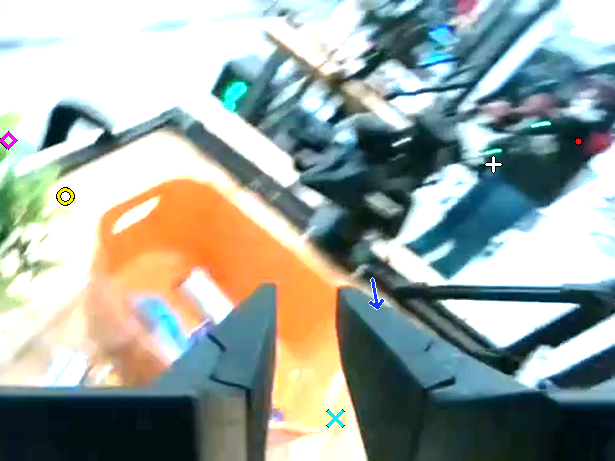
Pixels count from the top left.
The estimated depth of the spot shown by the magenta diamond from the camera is 12.8 inches.
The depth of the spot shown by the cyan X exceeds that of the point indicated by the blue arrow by 11.0 inches.
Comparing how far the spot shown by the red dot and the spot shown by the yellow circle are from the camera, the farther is the spot shown by the red dot.
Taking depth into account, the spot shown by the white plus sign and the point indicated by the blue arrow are 98.3 inches apart.
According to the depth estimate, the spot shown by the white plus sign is 92.4 inches from the camera.
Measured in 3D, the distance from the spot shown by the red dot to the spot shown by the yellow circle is 96.9 inches.
